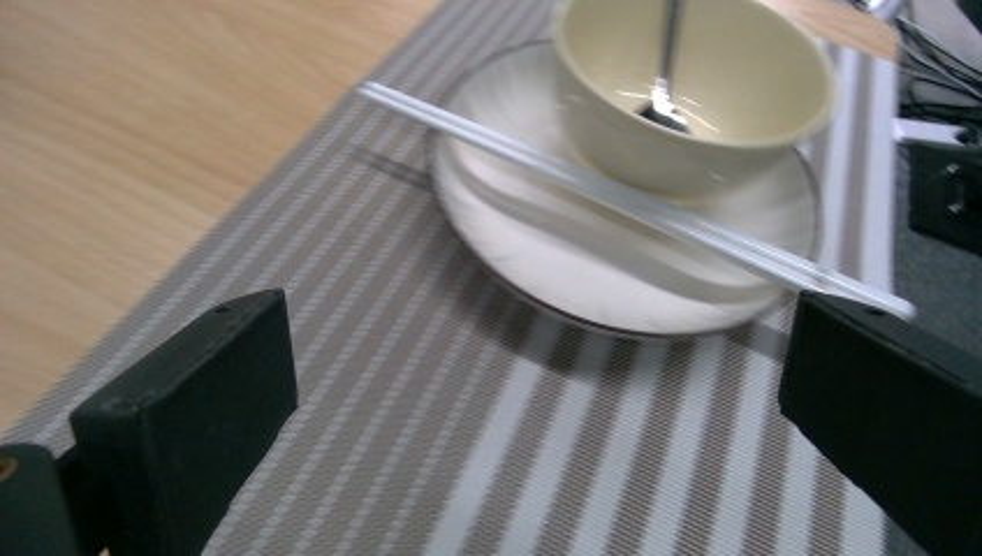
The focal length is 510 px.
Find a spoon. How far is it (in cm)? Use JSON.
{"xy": [658, 110], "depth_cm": 24.5}
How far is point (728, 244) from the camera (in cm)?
21.7
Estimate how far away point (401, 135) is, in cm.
27.1
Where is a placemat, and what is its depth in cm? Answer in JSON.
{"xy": [499, 434], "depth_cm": 19.3}
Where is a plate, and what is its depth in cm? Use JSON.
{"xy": [633, 283], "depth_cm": 22.6}
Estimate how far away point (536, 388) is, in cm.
20.4
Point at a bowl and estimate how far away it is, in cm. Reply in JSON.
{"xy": [756, 77], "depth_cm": 23.2}
